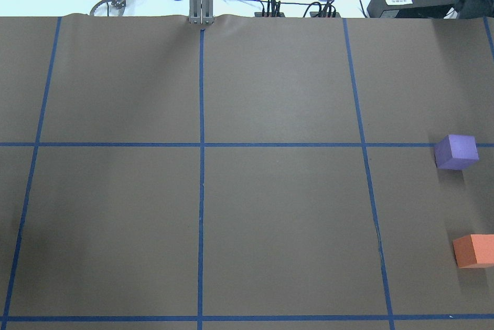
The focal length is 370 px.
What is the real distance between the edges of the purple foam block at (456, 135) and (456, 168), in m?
0.078
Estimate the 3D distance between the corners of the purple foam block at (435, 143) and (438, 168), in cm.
6.2
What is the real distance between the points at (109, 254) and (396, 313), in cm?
62.2
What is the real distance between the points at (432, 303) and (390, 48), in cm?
67.3
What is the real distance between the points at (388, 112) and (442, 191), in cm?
23.2
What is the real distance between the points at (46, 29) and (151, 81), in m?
0.349
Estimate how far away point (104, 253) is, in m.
0.804
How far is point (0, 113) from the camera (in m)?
0.927
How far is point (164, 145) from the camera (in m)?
0.899
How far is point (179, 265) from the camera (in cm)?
79.5
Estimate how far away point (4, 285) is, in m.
0.775
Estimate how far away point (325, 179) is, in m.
0.871
